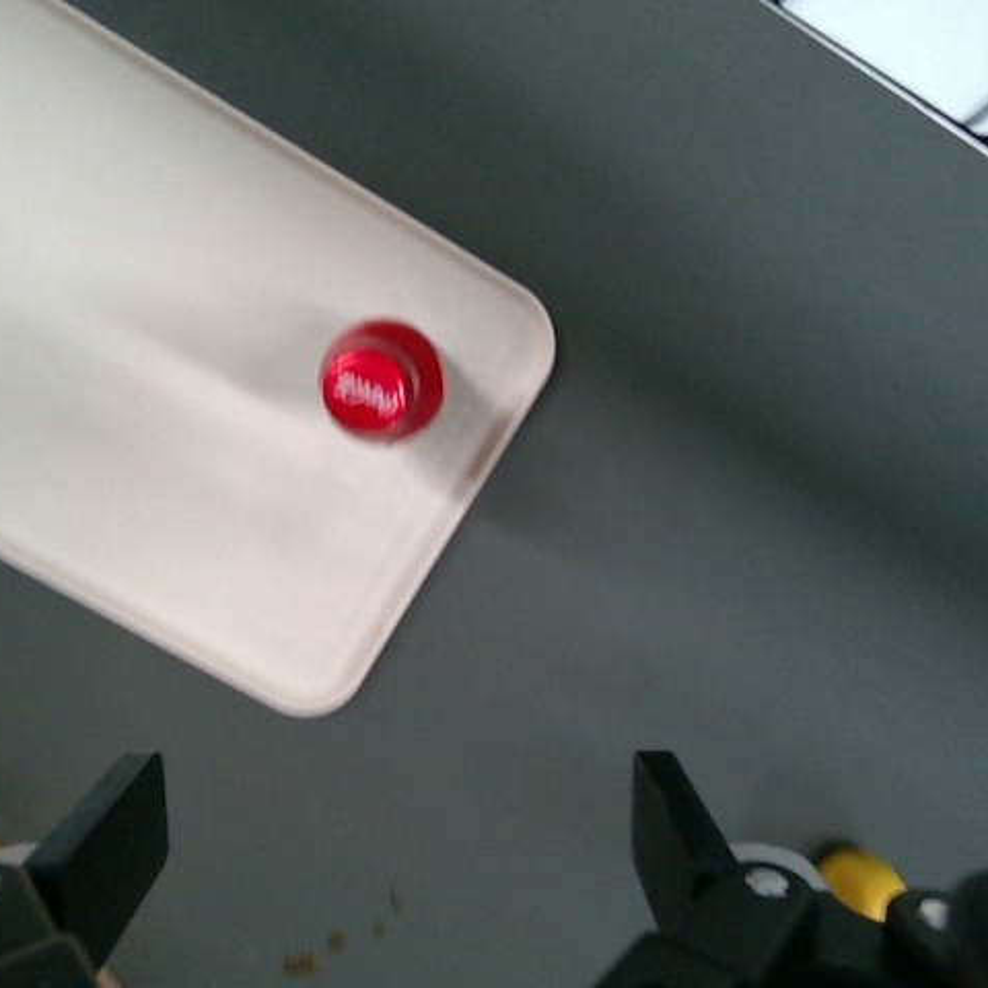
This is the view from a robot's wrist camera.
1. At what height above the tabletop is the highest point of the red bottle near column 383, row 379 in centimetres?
Its top is 12.8 centimeters up.
